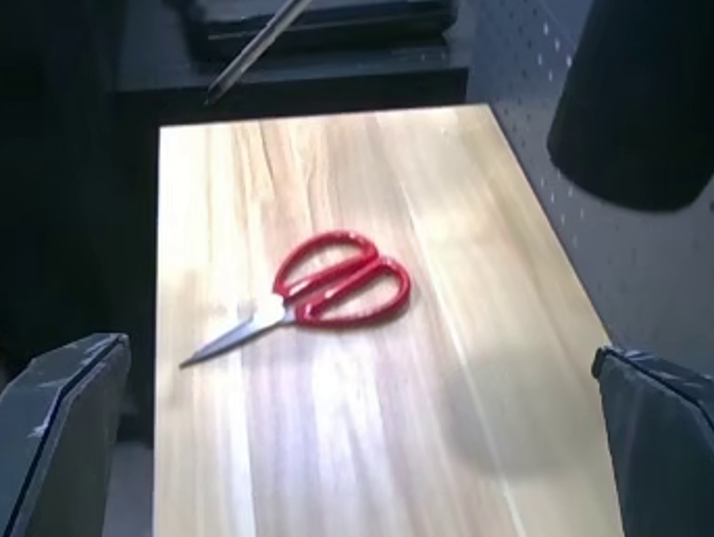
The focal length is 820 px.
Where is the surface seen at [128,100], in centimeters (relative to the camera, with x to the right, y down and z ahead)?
(-27.0, -19.6, 96.3)

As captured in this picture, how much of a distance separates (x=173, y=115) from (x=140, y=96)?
0.046 metres

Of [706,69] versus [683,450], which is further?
[706,69]

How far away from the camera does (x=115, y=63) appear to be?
1.000 meters

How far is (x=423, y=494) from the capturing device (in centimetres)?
44.5

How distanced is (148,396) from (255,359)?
25.36 inches

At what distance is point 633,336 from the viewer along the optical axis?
0.514 m

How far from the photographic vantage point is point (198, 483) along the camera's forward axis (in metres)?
0.439

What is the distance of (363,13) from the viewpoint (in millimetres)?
1041

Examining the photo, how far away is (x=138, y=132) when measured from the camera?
992 mm

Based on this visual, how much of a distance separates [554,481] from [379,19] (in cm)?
73.7

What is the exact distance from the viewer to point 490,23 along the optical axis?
0.749 metres

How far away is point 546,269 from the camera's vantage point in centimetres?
59.3

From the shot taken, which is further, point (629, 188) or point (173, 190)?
point (173, 190)

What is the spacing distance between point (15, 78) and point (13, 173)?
15.8cm

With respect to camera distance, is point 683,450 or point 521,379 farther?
point 521,379

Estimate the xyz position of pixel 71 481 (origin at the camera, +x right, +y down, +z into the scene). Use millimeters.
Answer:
(-34, 25, 94)

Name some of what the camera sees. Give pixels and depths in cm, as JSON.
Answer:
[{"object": "red-handled scissors", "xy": [321, 288], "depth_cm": 56.5}]
